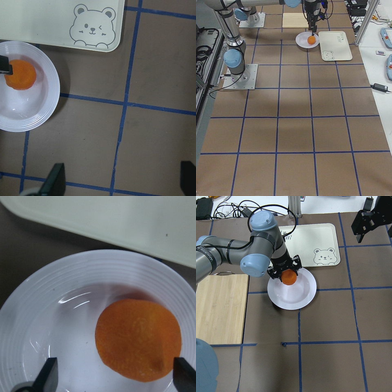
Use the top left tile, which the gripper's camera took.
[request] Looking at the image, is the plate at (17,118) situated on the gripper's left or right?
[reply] Left.
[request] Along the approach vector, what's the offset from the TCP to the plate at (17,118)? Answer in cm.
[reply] 32.5 centimeters.
